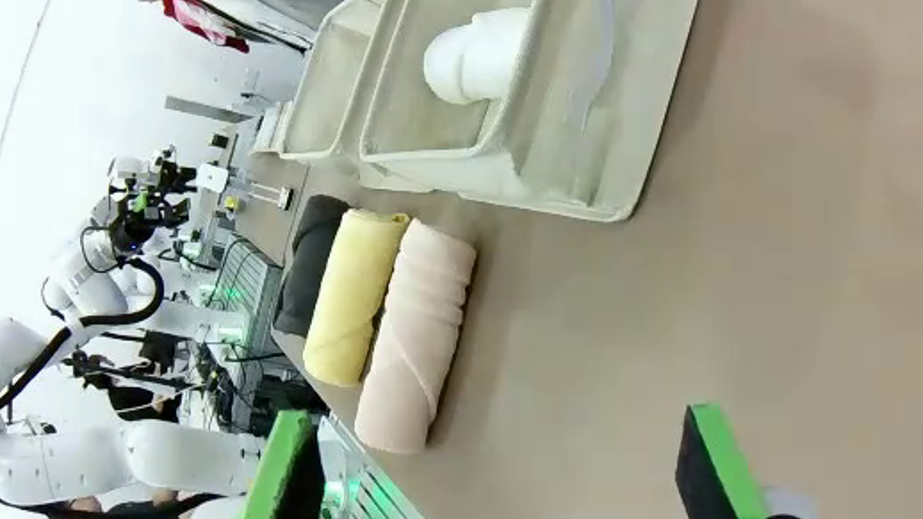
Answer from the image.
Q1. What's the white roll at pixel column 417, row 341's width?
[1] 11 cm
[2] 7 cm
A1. 2

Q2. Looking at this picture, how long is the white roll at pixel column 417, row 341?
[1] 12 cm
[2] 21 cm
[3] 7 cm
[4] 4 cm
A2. 2

